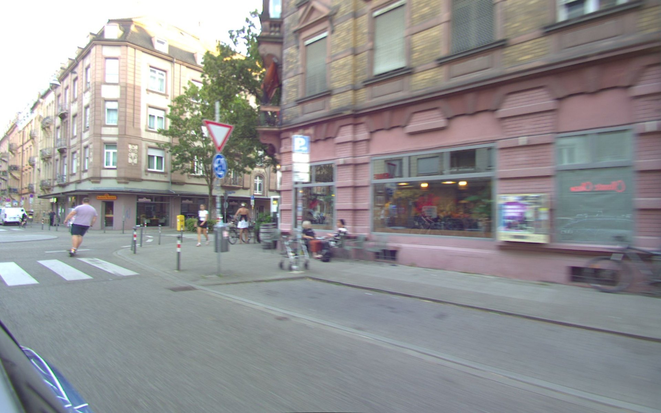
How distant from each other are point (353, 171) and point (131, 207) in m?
25.3

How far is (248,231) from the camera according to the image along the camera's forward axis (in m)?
15.6

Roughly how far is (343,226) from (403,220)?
1861mm

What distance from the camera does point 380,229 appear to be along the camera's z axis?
1013 centimetres

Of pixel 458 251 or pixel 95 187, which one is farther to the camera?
pixel 95 187

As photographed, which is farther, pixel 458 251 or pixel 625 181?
pixel 458 251

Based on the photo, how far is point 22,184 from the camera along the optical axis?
53.3m

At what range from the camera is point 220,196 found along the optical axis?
35447mm

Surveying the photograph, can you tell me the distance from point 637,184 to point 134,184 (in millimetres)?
31978

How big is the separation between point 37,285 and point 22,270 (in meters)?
2.23

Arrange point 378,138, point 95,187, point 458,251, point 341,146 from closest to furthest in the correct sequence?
point 458,251 < point 378,138 < point 341,146 < point 95,187

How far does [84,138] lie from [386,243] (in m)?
32.3

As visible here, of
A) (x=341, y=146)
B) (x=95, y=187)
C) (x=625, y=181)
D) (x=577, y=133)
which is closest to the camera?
(x=625, y=181)

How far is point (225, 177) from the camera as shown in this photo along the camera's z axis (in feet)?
123

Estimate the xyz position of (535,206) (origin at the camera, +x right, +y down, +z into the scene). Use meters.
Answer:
(4.36, 0.02, 7.15)

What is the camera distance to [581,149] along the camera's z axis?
702cm

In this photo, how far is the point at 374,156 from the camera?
10.2 metres

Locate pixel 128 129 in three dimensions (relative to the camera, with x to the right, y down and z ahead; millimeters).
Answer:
(-16652, -6261, 29017)

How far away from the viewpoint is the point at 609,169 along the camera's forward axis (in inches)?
263

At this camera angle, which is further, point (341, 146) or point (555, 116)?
point (341, 146)

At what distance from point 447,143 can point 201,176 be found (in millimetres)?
29815

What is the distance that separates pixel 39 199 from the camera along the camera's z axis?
3833 centimetres

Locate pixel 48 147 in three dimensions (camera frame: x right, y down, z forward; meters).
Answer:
(-33.54, -6.86, 41.55)
